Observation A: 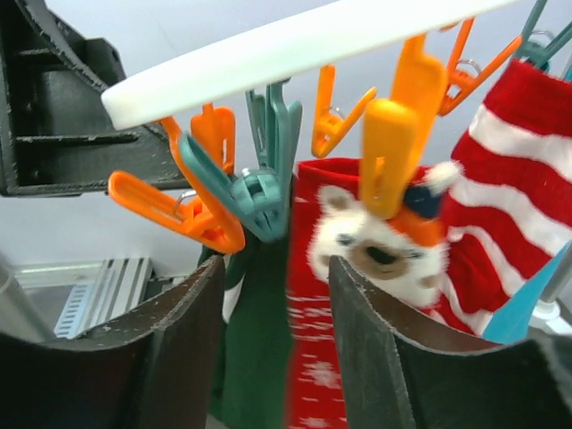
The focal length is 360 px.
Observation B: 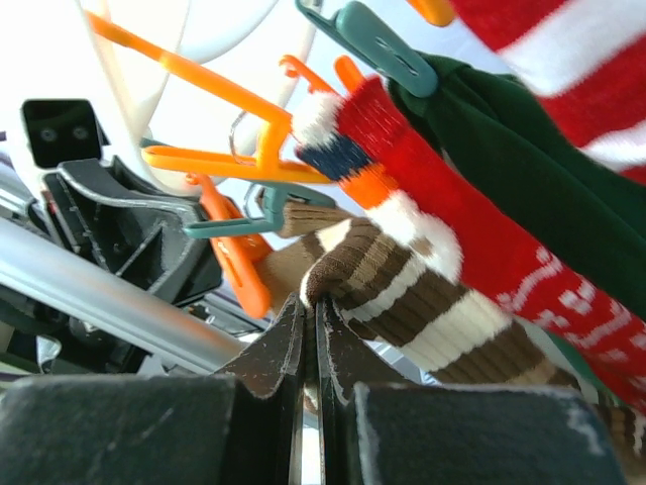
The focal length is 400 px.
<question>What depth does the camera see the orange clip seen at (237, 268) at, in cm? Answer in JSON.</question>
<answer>{"result_cm": 16.0}</answer>
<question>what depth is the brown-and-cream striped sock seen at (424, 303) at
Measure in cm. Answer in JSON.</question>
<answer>{"result_cm": 13.4}</answer>
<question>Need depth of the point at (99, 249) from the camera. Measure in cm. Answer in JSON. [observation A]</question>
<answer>{"result_cm": 69.8}</answer>
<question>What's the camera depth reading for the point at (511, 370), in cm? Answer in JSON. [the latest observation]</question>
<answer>{"result_cm": 13.4}</answer>
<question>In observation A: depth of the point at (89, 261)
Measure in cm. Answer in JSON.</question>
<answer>{"result_cm": 71.0}</answer>
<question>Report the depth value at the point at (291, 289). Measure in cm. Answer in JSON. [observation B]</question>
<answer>{"result_cm": 15.6}</answer>
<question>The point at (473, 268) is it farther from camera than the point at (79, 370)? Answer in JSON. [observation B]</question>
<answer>{"result": false}</answer>
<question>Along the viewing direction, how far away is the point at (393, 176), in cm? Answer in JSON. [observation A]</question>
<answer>{"result_cm": 13.4}</answer>
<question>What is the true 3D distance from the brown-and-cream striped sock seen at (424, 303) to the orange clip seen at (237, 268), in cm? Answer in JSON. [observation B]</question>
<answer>{"result_cm": 7.4}</answer>
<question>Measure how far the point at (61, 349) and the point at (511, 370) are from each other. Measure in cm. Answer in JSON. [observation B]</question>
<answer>{"result_cm": 31.0}</answer>
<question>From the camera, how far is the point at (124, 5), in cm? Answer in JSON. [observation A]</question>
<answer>{"result_cm": 44.7}</answer>
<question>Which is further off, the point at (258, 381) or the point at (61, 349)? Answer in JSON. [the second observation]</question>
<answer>{"result": "point at (61, 349)"}</answer>
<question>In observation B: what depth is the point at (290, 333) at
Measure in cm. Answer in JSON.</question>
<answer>{"result_cm": 10.0}</answer>
